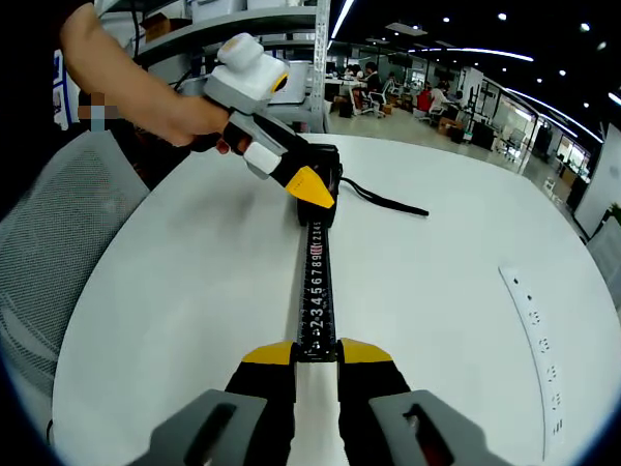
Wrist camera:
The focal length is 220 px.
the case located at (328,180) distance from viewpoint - 10 in
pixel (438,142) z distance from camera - 121 in
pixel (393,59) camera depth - 155 in
